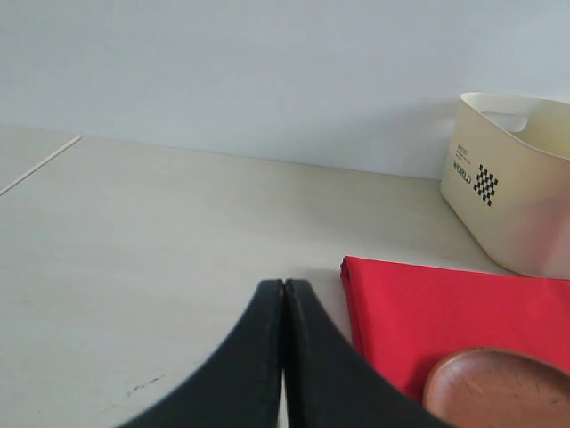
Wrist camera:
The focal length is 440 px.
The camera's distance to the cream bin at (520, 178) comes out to 427 mm.
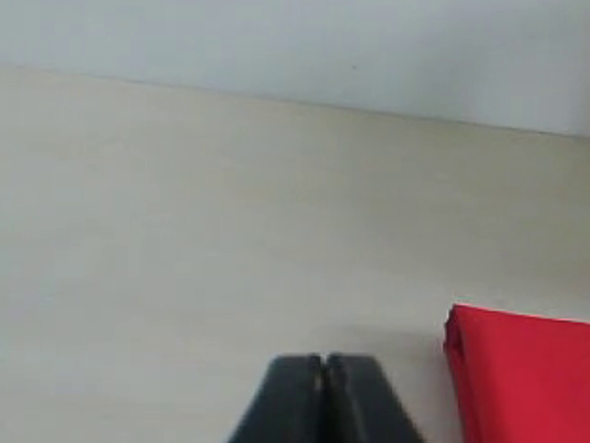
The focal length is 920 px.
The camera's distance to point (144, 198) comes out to 518 mm.
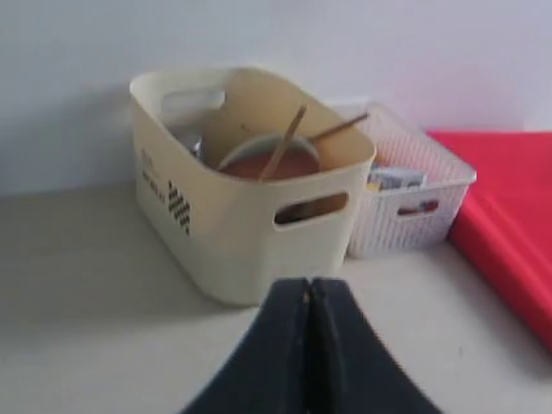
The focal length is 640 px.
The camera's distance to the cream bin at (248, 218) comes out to 521 mm.
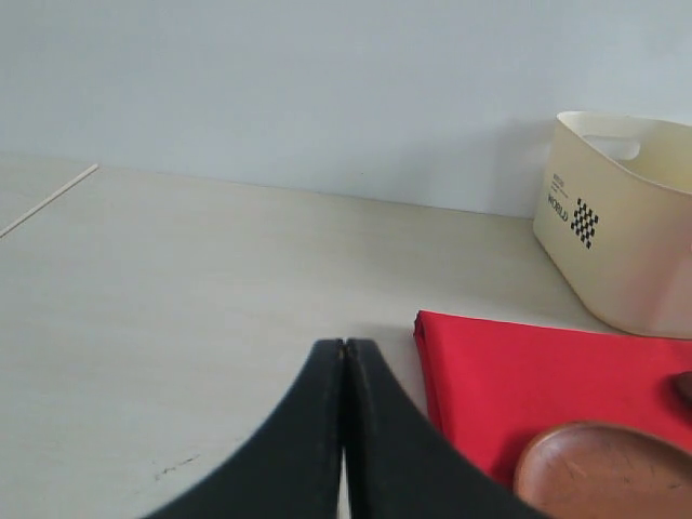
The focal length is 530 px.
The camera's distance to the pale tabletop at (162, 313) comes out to 423 mm.
